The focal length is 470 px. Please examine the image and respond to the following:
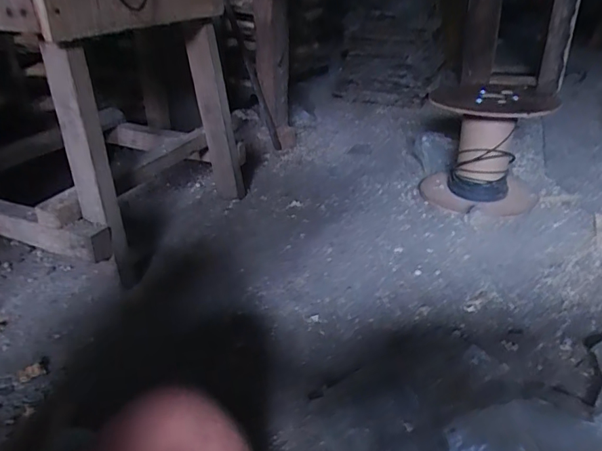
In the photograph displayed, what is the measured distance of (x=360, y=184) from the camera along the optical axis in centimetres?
132.3

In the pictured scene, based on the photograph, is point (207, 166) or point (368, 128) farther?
point (368, 128)

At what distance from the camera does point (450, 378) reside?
2.342ft

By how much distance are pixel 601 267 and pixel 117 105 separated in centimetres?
129.9

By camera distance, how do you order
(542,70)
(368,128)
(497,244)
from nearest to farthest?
(497,244) < (368,128) < (542,70)

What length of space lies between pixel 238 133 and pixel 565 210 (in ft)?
3.17

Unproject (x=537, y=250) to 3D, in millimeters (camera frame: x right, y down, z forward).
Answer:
(502, 54, 1006)

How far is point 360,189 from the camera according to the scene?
4.252 ft

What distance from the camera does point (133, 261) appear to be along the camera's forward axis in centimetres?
100.6

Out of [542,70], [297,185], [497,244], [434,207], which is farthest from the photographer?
[542,70]

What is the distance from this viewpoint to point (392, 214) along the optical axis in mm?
1147

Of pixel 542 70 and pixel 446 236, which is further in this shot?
pixel 542 70

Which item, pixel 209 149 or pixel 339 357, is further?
pixel 209 149

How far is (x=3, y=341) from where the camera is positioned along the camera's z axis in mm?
770

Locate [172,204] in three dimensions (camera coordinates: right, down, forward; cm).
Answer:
(-34.5, -5.7, 127.3)

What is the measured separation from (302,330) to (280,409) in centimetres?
17.3

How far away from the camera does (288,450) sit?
622 millimetres

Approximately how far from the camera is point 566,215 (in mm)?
1127

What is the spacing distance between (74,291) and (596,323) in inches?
36.48

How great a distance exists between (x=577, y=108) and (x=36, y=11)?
1.99 meters

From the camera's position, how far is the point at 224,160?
1.21 metres

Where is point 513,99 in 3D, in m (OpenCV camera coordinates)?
(0.495, -0.294, 1.105)

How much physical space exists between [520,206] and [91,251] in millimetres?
959
